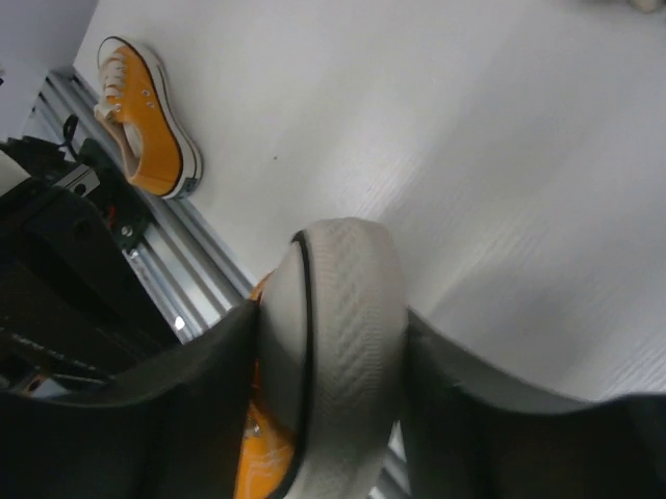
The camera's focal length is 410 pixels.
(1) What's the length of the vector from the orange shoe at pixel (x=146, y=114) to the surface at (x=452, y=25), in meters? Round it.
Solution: The direct distance between the orange shoe at pixel (x=146, y=114) and the surface at (x=452, y=25) works out to 0.32 m.
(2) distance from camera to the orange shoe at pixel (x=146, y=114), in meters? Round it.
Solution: Seen from the camera, the orange shoe at pixel (x=146, y=114) lies at a depth of 0.43 m.
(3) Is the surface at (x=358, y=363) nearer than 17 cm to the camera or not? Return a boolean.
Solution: true
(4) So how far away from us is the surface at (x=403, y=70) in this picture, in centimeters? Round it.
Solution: The surface at (x=403, y=70) sits 33 cm from the camera.
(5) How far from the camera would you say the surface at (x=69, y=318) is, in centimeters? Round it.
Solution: The range from the camera to the surface at (x=69, y=318) is 16 cm.
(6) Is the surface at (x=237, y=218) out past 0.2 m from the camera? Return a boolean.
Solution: true
